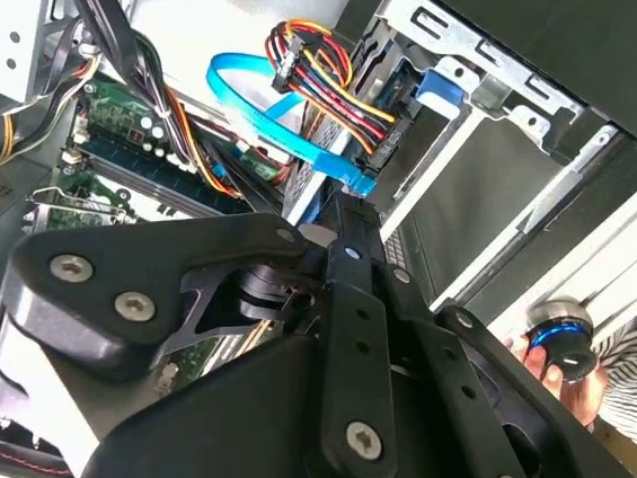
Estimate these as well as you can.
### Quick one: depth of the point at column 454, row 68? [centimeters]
~15.9 cm

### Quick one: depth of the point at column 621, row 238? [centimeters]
~39.2 cm

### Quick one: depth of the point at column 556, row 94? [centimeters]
~15.4 cm

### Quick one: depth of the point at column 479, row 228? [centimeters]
~24.9 cm

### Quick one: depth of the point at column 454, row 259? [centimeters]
~26.0 cm

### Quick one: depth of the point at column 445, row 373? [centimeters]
~8.5 cm

